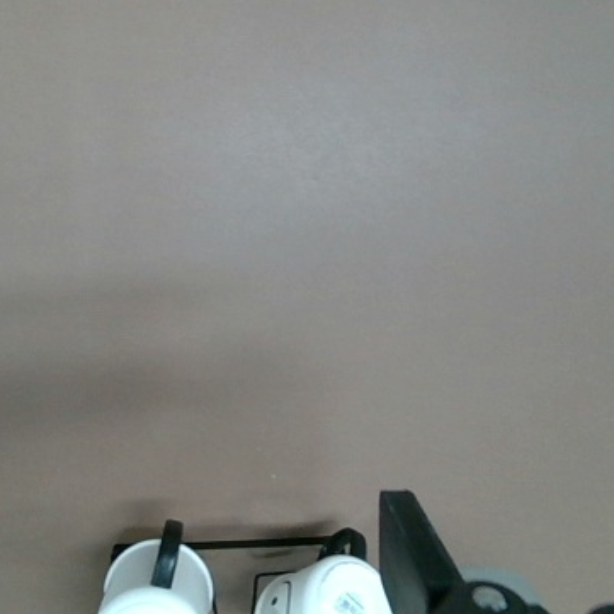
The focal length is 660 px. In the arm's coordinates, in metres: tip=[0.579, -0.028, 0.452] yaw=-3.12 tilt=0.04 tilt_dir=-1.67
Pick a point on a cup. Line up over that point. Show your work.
Cup: pixel (160, 592)
Spot straight below the gripper: (212, 294)
Gap right in the image ≈ -0.040 m
Gap up in the image ≈ -0.210 m
Image right, in the arm's axes = (cos(yaw), sin(yaw)) = (cos(-3.12), sin(-3.12)) = (-1.000, -0.022)
Image up, in the arm's axes = (-sin(yaw), cos(yaw)) = (0.022, -1.000)
Move = gap right * image right + gap up * image up = -0.040 * (-1.000, -0.022) + (-0.210) * (0.022, -1.000) = (0.035, 0.211) m
Goal = tip + move = (0.579, -0.028) + (0.035, 0.211) = (0.614, 0.183) m
Length of the move = sqrt(0.035^2 + 0.211^2) = 0.214 m
Lined up to begin with (within 0.02 m)? 0.214 >= 0.02, so no
